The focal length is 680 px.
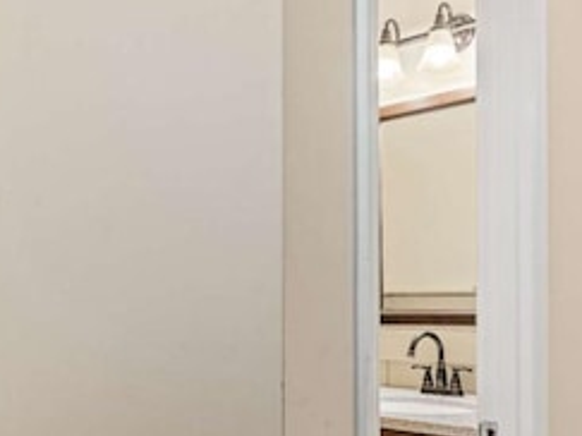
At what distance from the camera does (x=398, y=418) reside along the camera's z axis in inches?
68.1

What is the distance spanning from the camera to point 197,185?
939 millimetres

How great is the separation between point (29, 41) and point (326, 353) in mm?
839

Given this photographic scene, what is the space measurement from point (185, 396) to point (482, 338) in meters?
0.85

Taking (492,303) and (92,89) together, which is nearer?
(92,89)

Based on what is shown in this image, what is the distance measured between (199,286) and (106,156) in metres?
0.31

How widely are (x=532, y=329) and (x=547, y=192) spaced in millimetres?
310

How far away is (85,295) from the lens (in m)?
1.11

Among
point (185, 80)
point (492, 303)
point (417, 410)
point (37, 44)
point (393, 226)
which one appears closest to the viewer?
point (185, 80)

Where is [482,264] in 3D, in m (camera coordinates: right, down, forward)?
(0.44, 0.11, 1.55)

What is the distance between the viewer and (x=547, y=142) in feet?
5.11

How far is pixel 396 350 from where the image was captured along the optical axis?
245 centimetres

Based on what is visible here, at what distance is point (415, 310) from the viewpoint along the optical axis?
2407 mm

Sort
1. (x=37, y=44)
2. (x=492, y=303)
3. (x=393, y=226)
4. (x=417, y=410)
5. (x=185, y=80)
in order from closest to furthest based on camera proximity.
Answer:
1. (x=185, y=80)
2. (x=37, y=44)
3. (x=492, y=303)
4. (x=417, y=410)
5. (x=393, y=226)

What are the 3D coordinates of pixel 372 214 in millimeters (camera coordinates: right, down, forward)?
(110, 0, 933)

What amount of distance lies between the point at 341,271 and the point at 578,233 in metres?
1.05

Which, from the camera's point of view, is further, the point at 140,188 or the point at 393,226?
the point at 393,226

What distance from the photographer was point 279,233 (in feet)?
2.73

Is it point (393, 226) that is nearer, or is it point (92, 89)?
point (92, 89)

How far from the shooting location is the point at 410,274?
2.44 meters

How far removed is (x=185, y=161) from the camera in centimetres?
96

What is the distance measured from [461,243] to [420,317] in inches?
11.9

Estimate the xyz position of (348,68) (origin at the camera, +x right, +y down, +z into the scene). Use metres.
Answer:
(0.08, -0.19, 0.94)
